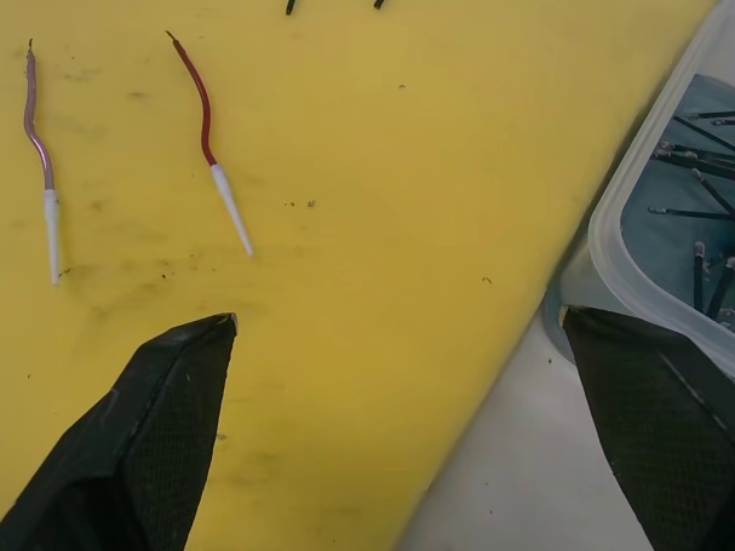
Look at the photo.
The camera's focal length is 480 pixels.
[INFO] point (291, 225) distance from lens: 7.1 in
[INFO] nearer of point (676, 445) and point (408, 535): point (676, 445)
[INFO] depth reading for point (606, 342): 3.4 in
[INFO] point (471, 448) camera distance: 6.3 in
[INFO] point (102, 274) depth (from camera): 6.4 in
[INFO] camera-to-point (516, 499) distance: 6.1 in
[INFO] point (291, 225) to point (516, 499) straight line: 4.9 in
